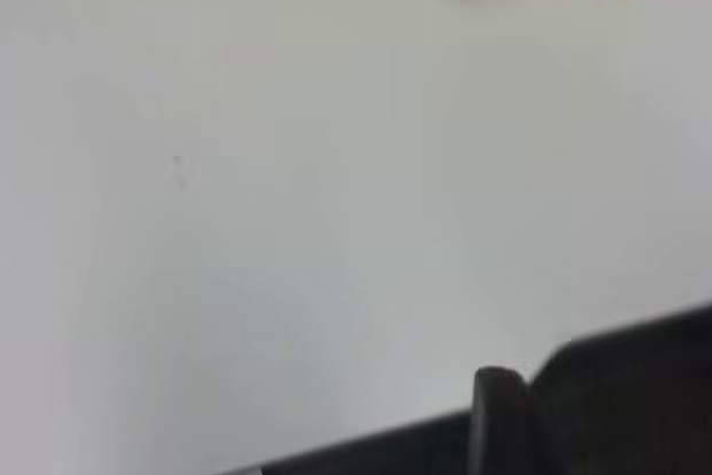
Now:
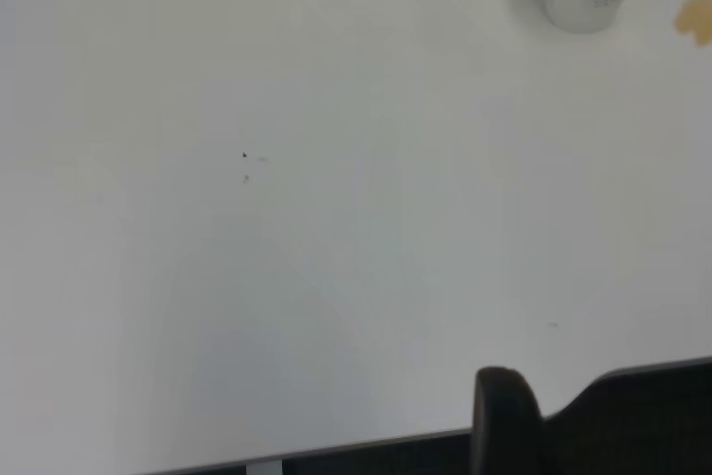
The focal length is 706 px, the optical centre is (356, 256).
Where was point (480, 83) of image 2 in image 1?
[409, 61]
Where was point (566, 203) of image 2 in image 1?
[507, 175]
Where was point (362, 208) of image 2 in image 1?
[304, 201]
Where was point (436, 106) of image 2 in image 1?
[367, 89]
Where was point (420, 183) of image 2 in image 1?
[359, 169]
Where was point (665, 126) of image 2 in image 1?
[595, 87]
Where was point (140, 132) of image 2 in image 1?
[63, 145]
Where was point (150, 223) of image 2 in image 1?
[85, 240]
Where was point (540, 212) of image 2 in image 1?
[481, 186]
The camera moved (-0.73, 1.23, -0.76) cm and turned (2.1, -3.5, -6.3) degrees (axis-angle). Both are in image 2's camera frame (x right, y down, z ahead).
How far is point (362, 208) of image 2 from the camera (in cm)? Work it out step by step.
Same point in image 1: (304, 201)
Lens distortion: small
Without the rotation = (304, 201) rotated by (-2.1, 3.5, 6.3) degrees = (352, 224)
Shift in y = 224 - 208 = 16 px
Pixels from centre = 224 - 256 = -32 px
Depth = (focal length * move down - pixels from centre * move ahead) / shift = (706 * 1.23 - (-32) * (-0.76)) / 16 = (868.38 - 24.32) / 16 = 844.06 / 16 = 52.8 cm
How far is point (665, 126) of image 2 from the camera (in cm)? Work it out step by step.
Same point in image 1: (595, 87)
Lens distortion: small
Without the rotation = (595, 87) rotated by (-2.1, 3.5, 6.3) degrees = (658, 140)
Shift in y = 140 - 126 = 14 px
Pixels from centre = 140 - 256 = -116 px
Depth = (focal length * move down - pixels from centre * move ahead) / shift = (706 * 1.23 - (-116) * (-0.76)) / 14 = (868.38 - 88.16) / 14 = 780.22 / 14 = 55.7 cm
